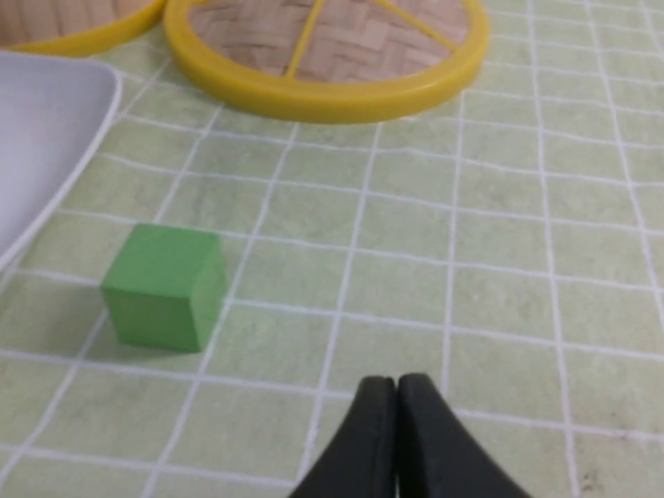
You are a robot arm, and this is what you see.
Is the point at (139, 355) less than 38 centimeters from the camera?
Yes.
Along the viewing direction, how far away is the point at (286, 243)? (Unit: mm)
Approximately 307 millimeters.
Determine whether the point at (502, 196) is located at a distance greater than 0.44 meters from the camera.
No.
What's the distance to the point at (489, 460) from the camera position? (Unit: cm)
Approximately 8.4 centimeters.
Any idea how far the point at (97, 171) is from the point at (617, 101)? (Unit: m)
Approximately 0.325 meters.
